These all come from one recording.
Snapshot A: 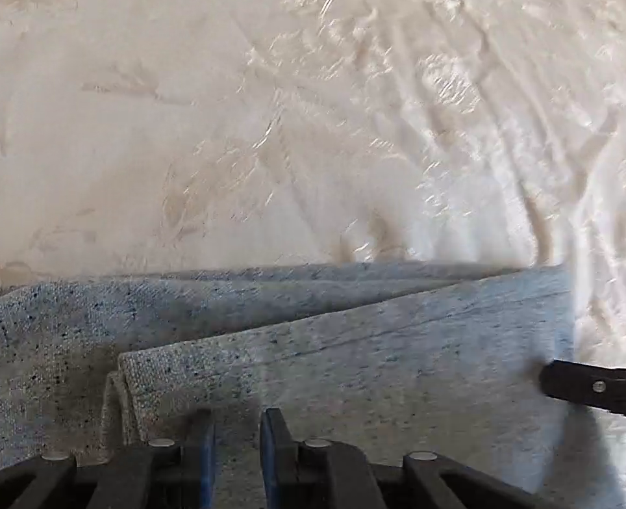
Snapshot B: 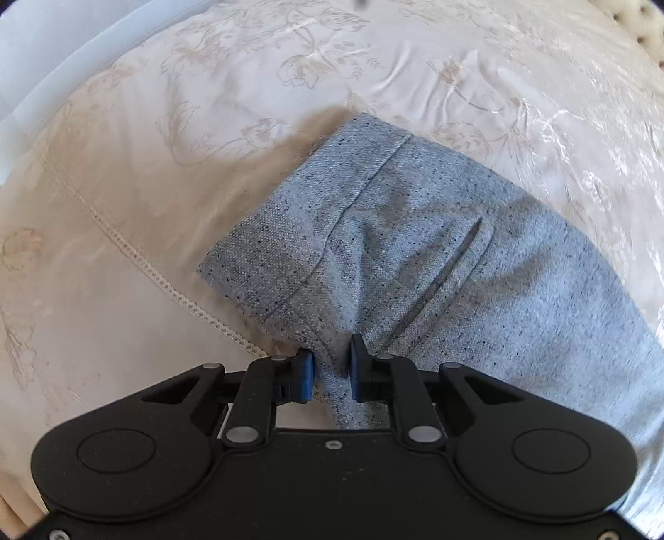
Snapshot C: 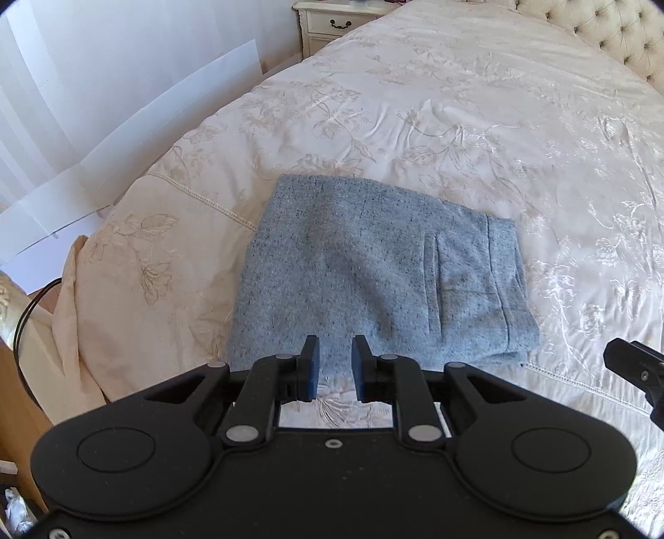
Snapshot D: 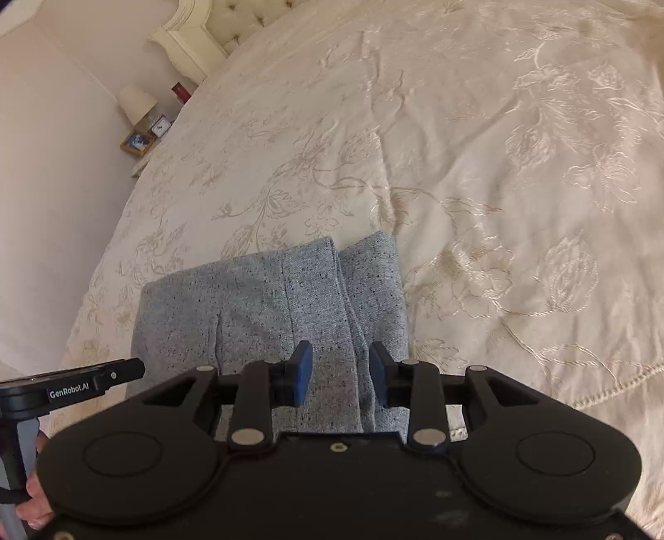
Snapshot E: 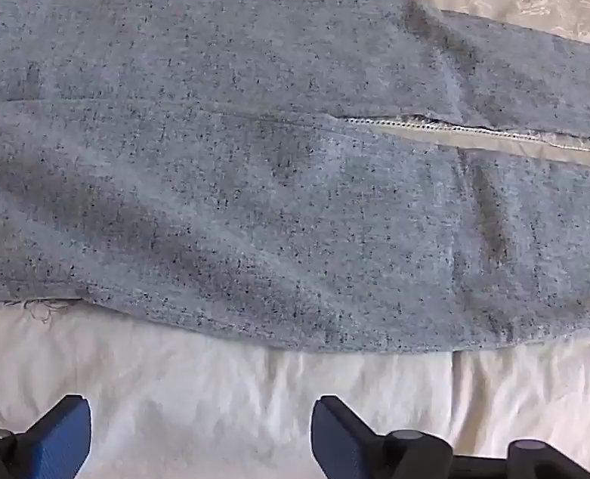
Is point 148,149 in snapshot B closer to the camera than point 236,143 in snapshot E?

yes

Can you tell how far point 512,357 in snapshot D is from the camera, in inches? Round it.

7 in

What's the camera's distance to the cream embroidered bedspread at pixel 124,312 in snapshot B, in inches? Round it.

6 in

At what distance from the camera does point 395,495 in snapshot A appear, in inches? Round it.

4 in

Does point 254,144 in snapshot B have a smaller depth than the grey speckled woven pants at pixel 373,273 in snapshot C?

yes

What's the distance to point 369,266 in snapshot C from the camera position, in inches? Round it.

11 in

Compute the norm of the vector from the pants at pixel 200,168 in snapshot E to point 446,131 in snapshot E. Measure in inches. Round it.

8 in

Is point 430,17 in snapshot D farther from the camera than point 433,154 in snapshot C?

yes

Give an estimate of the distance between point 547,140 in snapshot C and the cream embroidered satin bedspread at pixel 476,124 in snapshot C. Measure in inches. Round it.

6 in

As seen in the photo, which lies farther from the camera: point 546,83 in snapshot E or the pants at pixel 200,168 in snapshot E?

point 546,83 in snapshot E

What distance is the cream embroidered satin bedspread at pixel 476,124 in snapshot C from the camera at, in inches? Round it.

18 in

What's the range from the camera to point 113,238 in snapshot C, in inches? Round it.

14 in

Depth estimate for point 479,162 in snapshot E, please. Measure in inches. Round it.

18 in

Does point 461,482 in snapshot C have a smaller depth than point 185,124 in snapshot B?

yes

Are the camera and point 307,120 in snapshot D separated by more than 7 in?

yes

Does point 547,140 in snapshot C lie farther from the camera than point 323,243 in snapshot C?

yes

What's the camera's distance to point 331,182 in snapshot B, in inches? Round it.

7 in

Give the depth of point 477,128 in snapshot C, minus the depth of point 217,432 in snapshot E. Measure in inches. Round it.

5 in

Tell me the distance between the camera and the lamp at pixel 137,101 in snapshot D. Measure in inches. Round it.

52 in

